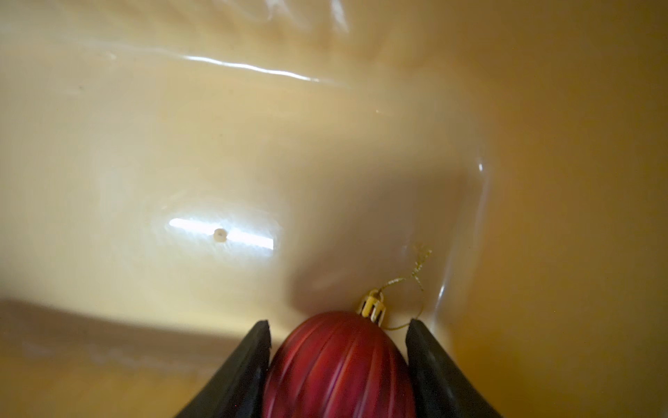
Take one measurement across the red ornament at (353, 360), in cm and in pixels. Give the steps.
Actual span ≈ 4.3 cm
Edge pixels: (273, 360), (404, 360)
Span in the image = 404 − 273 = 131 px
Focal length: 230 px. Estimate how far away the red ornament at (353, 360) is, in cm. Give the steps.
Depth = focal length × actual span / span in the image = 230 × 4.3 / 131 = 7.5 cm
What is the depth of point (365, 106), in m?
0.093
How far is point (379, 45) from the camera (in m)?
0.083
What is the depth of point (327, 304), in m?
0.115
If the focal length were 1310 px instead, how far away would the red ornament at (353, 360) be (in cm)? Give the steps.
Depth = focal length × actual span / span in the image = 1310 × 4.3 / 131 = 43.0 cm
